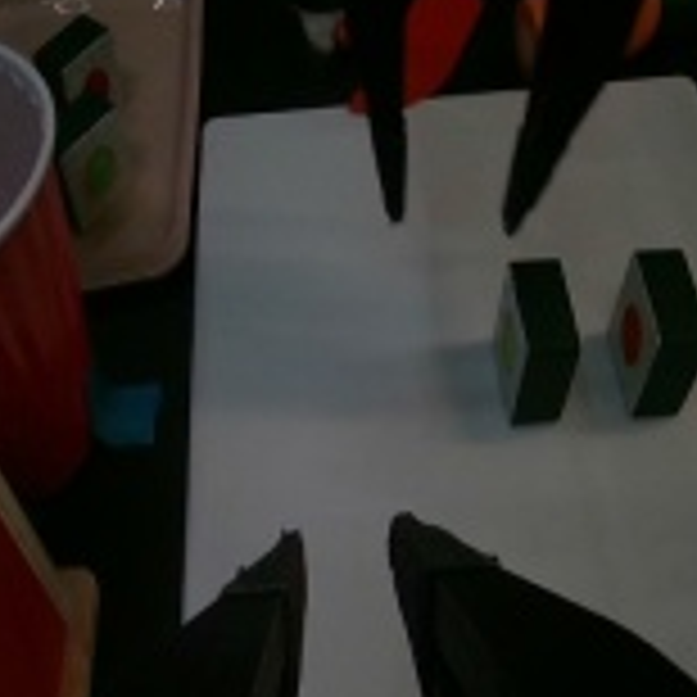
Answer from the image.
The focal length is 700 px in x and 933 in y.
Report the depth value at the surface at x=79, y=644.
=> Roughly 0.230 meters.
camera to the surface at x=196, y=364 distance pls
=> Roughly 0.294 meters.
How distant is the surface at x=142, y=635 from the surface at x=196, y=364?
=> Roughly 0.090 meters.
Quick one: depth of the surface at x=192, y=432?
=> Roughly 0.277 meters.
What's the camera depth reading for the surface at x=563, y=291?
=> Roughly 0.260 meters.
How far back from the lens is the surface at x=142, y=635?
=> Roughly 0.238 meters.
0.4 meters: is the surface at x=531, y=314 farther than that from the camera? Reply YES or NO.
=> NO.
